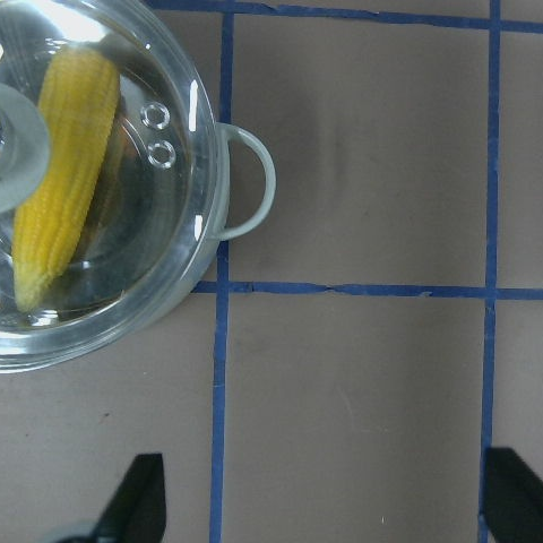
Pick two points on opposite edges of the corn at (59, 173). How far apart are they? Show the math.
Real size ≈ 18.4 cm
Opposite edges: (26, 310), (91, 49)
Size in the image = √((91 − 26)² + (310 − 49)²) = 269 px
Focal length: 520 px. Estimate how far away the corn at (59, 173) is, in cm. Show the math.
Distance = focal length × real size / size in the image = 520 × 18.4 / 269 = 35.6 cm
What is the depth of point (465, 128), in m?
0.46
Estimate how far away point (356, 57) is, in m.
0.45
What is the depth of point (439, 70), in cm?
46.0
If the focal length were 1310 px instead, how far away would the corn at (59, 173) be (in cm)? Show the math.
Distance = focal length × real size / size in the image = 1310 × 18.4 / 269 = 89.6 cm
